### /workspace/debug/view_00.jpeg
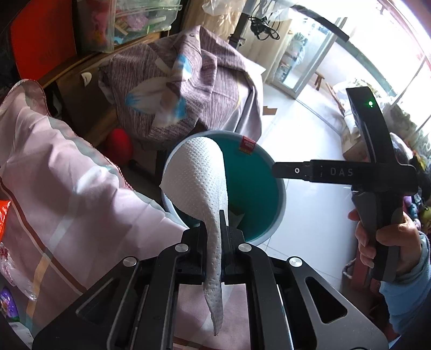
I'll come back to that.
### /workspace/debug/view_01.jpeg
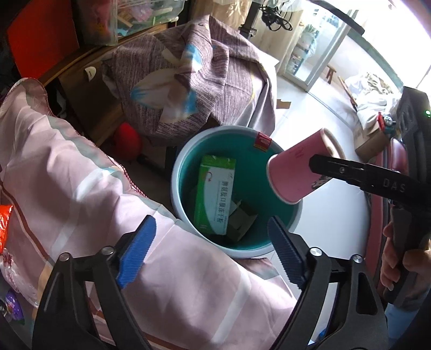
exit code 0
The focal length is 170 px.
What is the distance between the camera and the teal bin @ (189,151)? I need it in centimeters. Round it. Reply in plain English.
Depth: 27 centimeters.
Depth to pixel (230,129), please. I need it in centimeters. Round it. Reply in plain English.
That's 30 centimeters.
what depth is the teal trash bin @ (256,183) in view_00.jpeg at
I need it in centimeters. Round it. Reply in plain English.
Maybe 38 centimeters.
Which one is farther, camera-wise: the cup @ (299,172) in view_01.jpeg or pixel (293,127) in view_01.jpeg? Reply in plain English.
Pixel (293,127) in view_01.jpeg is more distant.
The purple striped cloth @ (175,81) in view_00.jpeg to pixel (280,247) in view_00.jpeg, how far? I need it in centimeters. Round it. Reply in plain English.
Straight line: 78 centimeters.
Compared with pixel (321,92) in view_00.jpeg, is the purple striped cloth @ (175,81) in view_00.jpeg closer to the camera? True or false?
True
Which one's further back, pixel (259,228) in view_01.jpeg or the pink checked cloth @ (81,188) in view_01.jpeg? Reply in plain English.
I think pixel (259,228) in view_01.jpeg.
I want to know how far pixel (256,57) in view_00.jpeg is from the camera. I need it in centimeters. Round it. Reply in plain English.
The depth is 104 centimeters.
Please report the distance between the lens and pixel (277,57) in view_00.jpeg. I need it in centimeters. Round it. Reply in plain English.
I'd say 98 centimeters.
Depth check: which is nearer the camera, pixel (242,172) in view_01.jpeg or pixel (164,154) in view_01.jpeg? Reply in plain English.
Pixel (242,172) in view_01.jpeg is closer to the camera.
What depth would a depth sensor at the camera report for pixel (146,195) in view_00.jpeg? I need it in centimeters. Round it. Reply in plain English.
Close to 65 centimeters.
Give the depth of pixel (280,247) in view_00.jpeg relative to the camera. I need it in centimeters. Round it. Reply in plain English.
Somewhere near 69 centimeters.
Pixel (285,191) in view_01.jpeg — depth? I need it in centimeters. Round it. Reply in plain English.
About 18 centimeters from the camera.
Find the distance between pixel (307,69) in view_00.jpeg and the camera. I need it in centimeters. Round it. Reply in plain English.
Its depth is about 110 centimeters.
